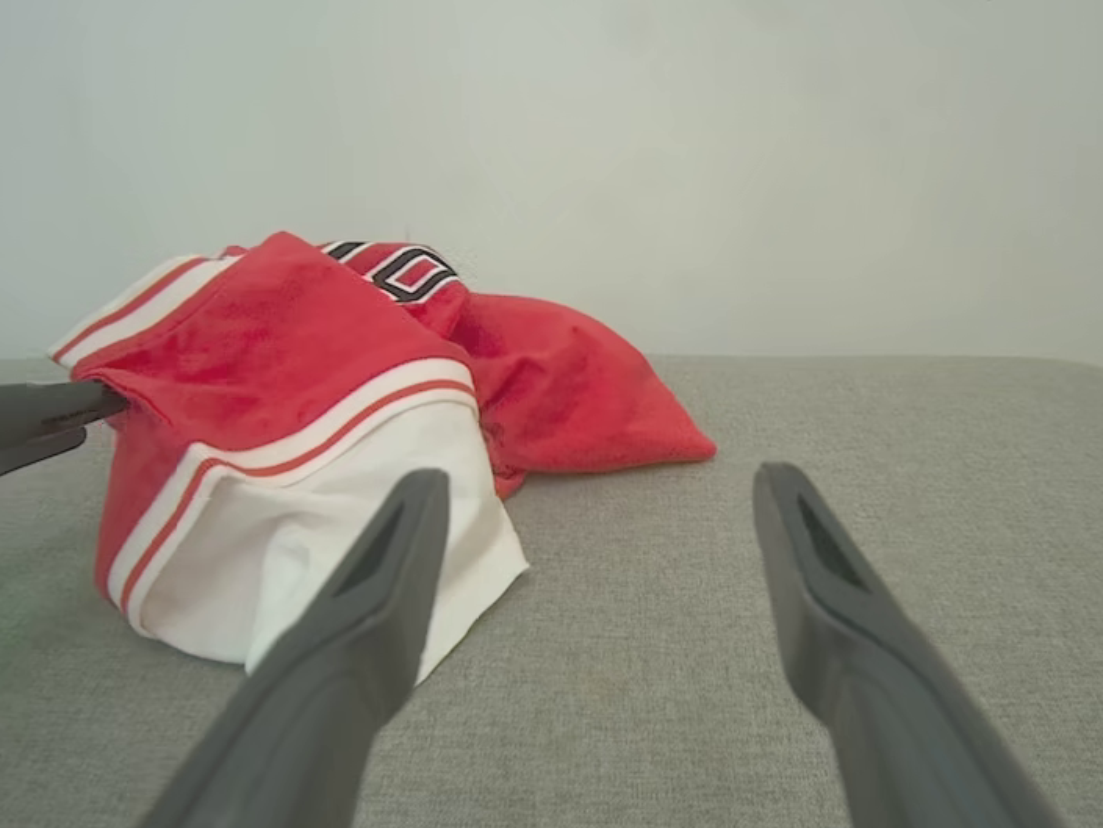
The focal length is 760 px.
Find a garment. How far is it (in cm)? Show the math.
Position in the image: (318, 373)
Edges: (116, 605), (512, 298)
Span in pixels = sqrt((512 - 116)^2 + (605 - 298)^2) = 501 px
Actual span: about 18.8 cm
Distance = focal length * actual span / span in pixels = 760 * 18.8 / 501 = 28.5 cm
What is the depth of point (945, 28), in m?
0.52
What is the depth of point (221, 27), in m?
0.52
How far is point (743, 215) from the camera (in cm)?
58.6
